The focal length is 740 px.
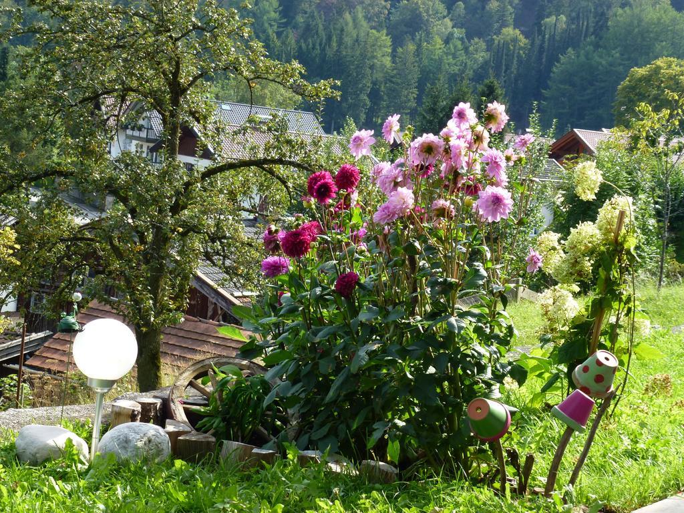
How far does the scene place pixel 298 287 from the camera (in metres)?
3.43

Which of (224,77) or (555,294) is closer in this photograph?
(555,294)

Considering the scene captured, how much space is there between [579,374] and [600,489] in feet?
1.91

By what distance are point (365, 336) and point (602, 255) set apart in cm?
99

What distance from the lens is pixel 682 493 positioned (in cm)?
276

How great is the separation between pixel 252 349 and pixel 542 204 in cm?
1329

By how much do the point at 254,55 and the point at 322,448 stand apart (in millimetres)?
7402

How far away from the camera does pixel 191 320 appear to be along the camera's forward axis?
1325 centimetres

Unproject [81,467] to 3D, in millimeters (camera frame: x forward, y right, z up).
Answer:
(3066, -1075, -874)

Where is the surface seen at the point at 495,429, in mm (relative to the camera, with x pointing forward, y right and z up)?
(2414, 499, -564)

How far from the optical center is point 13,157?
9633 millimetres

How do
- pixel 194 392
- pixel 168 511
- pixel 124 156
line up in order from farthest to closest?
pixel 124 156 → pixel 194 392 → pixel 168 511

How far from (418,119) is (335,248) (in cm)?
3305

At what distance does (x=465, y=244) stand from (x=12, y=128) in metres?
7.87

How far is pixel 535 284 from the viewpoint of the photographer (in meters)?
17.4

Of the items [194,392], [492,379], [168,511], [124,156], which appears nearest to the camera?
[168,511]

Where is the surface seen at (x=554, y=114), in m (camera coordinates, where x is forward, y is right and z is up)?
(73.25, 21.00, 14.01)

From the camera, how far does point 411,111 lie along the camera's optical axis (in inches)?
3036

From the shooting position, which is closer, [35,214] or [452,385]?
[452,385]

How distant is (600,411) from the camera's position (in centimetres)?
258

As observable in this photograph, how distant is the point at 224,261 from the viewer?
9750mm

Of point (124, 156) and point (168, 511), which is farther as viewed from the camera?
point (124, 156)

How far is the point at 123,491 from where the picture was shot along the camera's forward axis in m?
2.70
